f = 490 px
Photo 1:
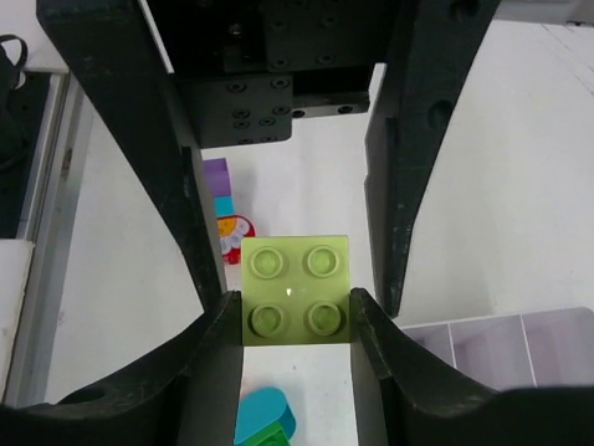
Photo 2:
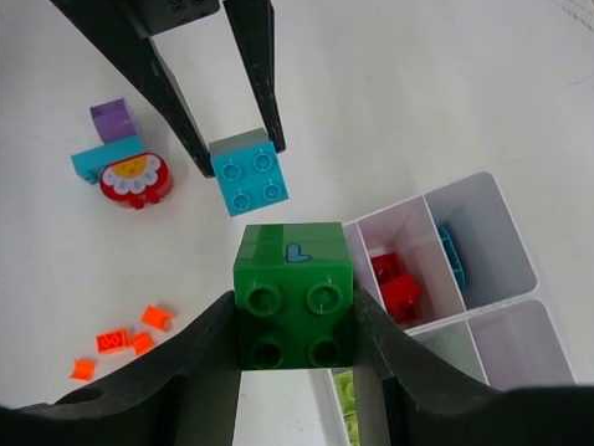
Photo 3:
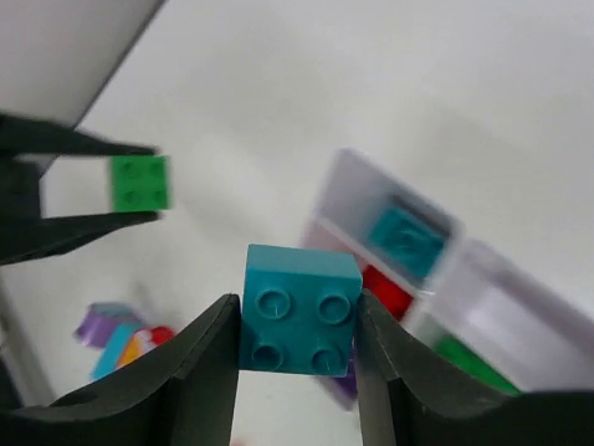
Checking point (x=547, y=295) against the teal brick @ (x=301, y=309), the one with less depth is the teal brick @ (x=301, y=309).
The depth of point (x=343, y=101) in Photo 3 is 471 mm.
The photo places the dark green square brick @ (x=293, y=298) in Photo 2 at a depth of 129 mm.
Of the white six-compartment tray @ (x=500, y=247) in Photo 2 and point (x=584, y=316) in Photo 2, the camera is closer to the white six-compartment tray @ (x=500, y=247) in Photo 2.
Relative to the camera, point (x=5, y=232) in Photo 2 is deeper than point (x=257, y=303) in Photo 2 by 347 mm.
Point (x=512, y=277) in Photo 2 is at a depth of 350 mm.
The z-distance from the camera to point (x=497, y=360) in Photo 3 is 293 mm.
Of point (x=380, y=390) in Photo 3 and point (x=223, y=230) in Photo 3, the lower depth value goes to point (x=380, y=390) in Photo 3.
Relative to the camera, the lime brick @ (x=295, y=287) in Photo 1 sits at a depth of 143 mm.
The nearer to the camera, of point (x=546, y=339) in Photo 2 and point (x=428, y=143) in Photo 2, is point (x=546, y=339) in Photo 2.
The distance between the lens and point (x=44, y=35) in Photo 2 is 561 mm.
